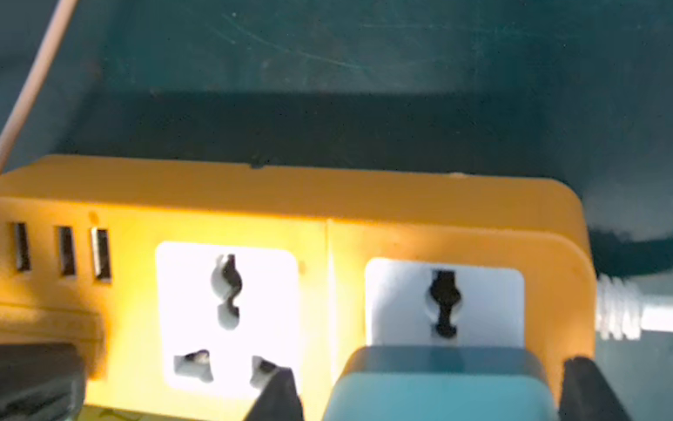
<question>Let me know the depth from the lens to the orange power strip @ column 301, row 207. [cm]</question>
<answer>13.4 cm</answer>
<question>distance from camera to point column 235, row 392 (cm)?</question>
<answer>14.9 cm</answer>
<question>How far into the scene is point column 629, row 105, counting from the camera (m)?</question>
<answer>0.134 m</answer>
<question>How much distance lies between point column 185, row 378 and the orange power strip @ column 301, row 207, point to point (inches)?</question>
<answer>1.9 in</answer>
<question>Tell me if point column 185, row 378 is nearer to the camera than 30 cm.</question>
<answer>Yes</answer>
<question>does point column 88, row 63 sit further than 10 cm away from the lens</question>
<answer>Yes</answer>
